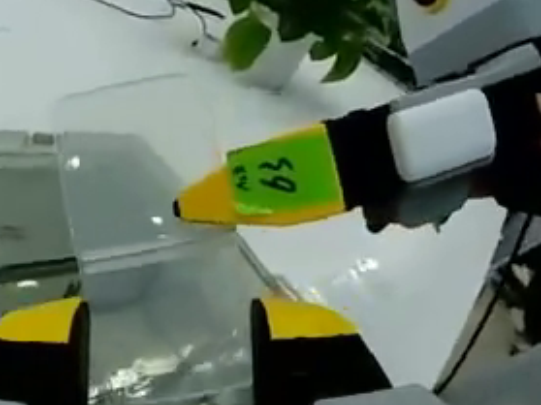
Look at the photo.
deeper object, pixel 315,99 vs pixel 299,136	Pixel 315,99
lens-to-pixel 437,80 distance	170 millimeters
viewer distance to pixel 2,256	167 millimeters
sensor-to-pixel 433,272 distance	493 millimeters
greater camera distance (pixel 431,283, pixel 0,280)	Pixel 431,283
